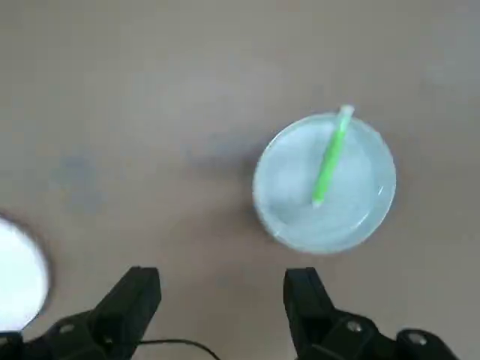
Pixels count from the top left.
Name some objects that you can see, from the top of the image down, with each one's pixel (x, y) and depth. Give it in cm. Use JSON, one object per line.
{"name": "green marker", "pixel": [331, 154], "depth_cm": 37.2}
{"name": "white round plate", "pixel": [359, 196], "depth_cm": 39.3}
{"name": "white round plate", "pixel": [24, 277], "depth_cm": 41.5}

